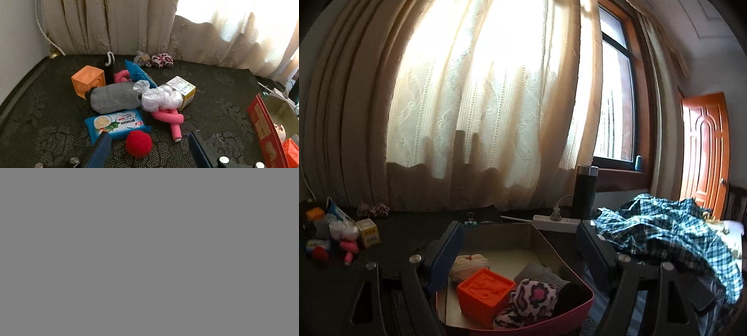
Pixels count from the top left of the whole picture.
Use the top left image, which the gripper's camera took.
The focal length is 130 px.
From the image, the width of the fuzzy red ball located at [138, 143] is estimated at 40 mm.
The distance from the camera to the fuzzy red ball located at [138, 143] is 177 mm.
